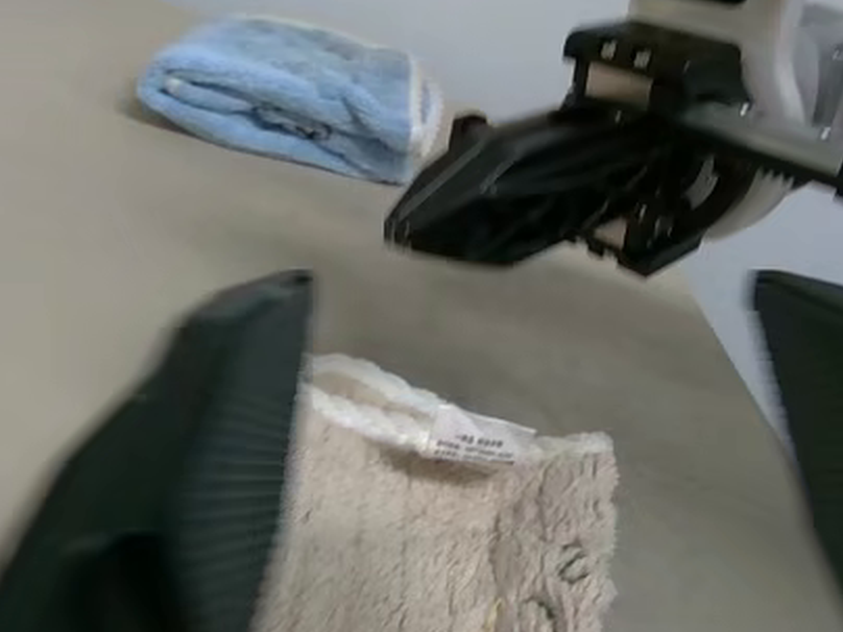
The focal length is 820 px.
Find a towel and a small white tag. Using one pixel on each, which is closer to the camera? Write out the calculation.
Towel: pixel (328, 101), depth ≈ 42.0 cm
Small white tag: pixel (462, 436), depth ≈ 23.7 cm
Depths: 23.7 < 42.0
Answer: small white tag
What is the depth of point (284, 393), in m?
0.091
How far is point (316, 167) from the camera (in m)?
0.439
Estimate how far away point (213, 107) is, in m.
0.410
